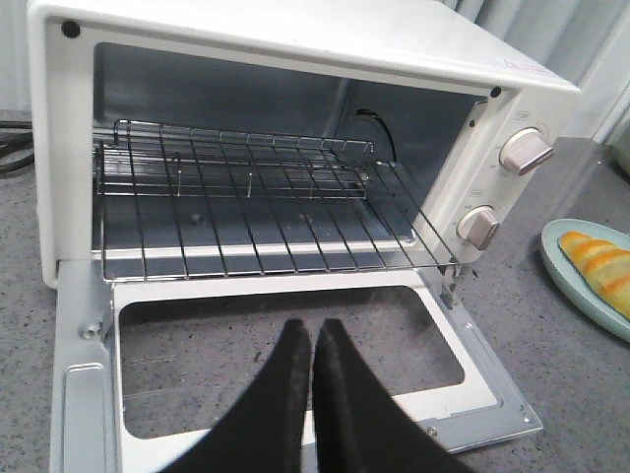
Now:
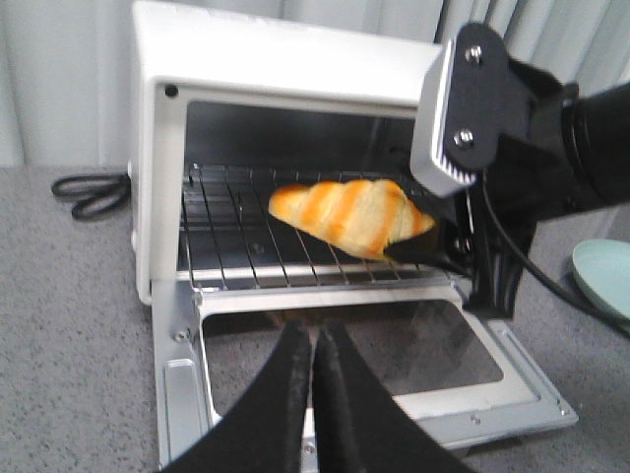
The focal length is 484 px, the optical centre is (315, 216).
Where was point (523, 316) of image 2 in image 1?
[487, 301]
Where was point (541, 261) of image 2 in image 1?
[509, 239]
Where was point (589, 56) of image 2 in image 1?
[574, 18]
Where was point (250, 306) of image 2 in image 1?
[181, 293]
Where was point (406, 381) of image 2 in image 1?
hidden
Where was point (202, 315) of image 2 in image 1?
[119, 305]
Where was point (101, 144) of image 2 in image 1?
[20, 84]
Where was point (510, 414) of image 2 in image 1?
[470, 423]
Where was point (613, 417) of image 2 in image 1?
[575, 417]
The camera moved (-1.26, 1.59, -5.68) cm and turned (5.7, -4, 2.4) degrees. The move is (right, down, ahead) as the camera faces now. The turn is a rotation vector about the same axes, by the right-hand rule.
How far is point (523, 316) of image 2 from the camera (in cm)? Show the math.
Same point in image 1: (487, 301)
Lens distortion: small
With the camera's turn undone = (487, 301) rotated by (-5.7, 4, -2.4) degrees = (535, 346)
Parallax in y = 346 - 316 = 30 px
Pixels from centre = 346 - 216 = 130 px
Depth = (focal length * move down - pixels from centre * move ahead) / parallax = (484 * 1.59 - 130 * (-5.68)) / 30 = (769.56 - (-738.4)) / 30 = 1507.96 / 30 = 50.3 cm
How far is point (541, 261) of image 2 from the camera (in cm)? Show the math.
Same point in image 1: (509, 239)
Lens distortion: small
With the camera's turn undone = (509, 239) rotated by (-5.7, 4, -2.4) degrees = (553, 280)
Parallax in y = 280 - 261 = 19 px
Pixels from centre = 280 - 216 = 64 px
Depth = (focal length * move down - pixels from centre * move ahead) / parallax = (484 * 1.59 - 64 * (-5.68)) / 19 = (769.56 - (-363.52)) / 19 = 1133.08 / 19 = 59.6 cm
